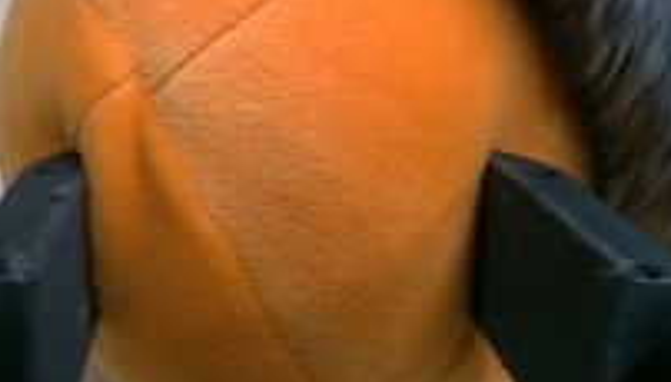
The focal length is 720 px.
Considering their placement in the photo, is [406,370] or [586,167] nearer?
[406,370]

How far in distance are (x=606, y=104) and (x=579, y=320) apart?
46 mm

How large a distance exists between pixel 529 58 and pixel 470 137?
0.086ft

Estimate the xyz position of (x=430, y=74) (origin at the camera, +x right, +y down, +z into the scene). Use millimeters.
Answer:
(11, -14, 86)

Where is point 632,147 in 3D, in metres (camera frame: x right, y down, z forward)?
(0.043, -0.007, 0.115)

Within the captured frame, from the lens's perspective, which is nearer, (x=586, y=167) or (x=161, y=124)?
(x=161, y=124)

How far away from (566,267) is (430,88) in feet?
0.080

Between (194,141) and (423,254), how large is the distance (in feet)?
0.100

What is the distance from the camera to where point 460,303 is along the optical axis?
96mm

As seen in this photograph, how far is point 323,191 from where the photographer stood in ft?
0.274

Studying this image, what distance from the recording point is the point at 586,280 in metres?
0.076

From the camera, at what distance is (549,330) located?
8.3 cm

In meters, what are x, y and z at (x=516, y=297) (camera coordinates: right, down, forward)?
(0.020, 0.012, 0.089)

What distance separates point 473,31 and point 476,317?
0.120 ft

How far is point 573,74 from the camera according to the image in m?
0.109

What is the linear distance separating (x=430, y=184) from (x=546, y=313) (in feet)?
0.061

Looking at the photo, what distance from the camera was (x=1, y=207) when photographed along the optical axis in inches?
2.96

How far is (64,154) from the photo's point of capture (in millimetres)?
90

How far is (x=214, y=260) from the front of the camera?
82 mm

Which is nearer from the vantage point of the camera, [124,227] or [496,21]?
[124,227]

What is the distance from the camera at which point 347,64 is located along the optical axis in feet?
0.274
